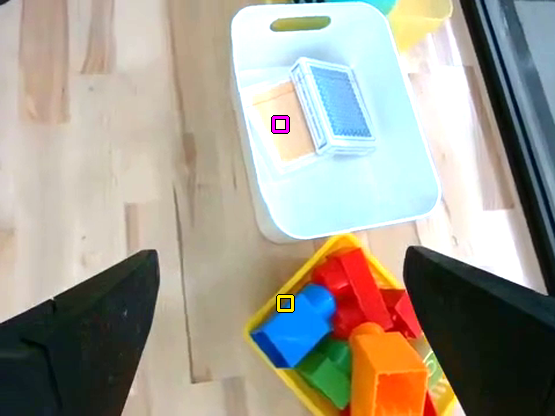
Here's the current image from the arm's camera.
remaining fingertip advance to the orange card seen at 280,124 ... 255 millimetres
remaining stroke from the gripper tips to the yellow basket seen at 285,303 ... 123 millimetres
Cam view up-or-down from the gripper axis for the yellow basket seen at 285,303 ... Down
